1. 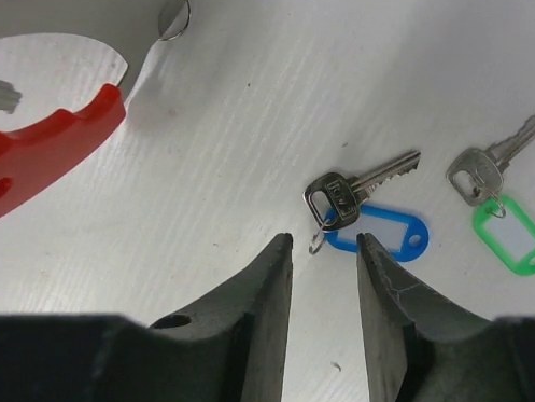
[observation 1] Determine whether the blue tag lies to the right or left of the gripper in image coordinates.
Right.
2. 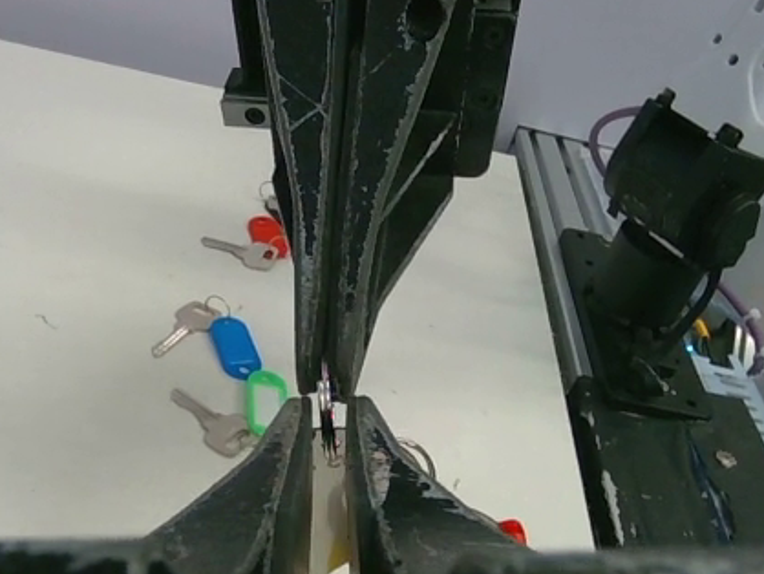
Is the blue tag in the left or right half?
Left.
